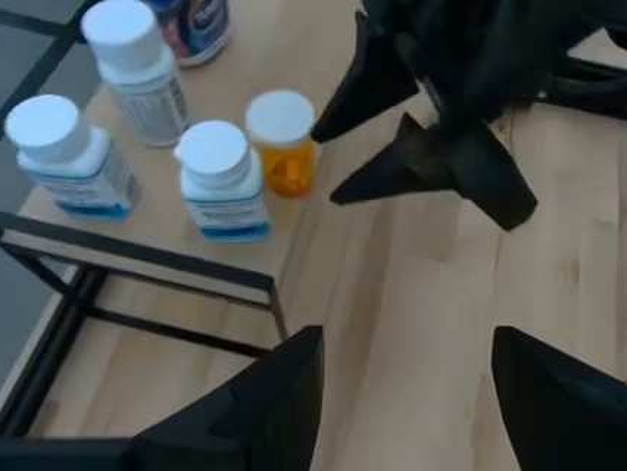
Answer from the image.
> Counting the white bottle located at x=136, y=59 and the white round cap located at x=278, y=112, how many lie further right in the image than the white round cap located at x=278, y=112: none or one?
none
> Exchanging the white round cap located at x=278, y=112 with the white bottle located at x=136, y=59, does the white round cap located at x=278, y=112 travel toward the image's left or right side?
left
